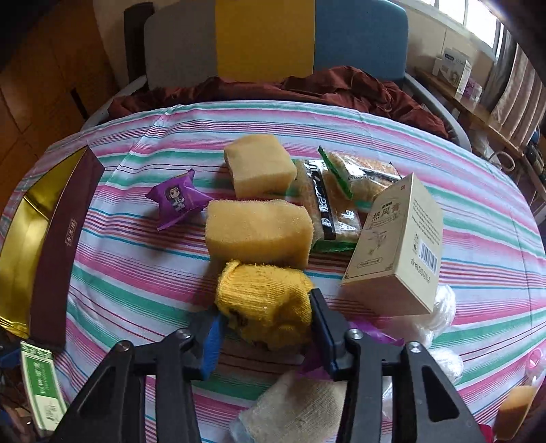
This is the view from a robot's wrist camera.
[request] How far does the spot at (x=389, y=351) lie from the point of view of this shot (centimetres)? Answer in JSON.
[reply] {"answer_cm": 6.8}
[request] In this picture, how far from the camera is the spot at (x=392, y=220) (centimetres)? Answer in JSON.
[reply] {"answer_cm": 12.5}
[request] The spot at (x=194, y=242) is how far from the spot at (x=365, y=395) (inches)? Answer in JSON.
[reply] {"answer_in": 6.6}
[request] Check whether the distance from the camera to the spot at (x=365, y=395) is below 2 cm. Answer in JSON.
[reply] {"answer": false}
